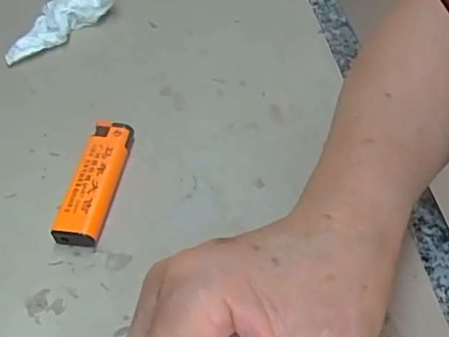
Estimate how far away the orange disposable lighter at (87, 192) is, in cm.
29.5
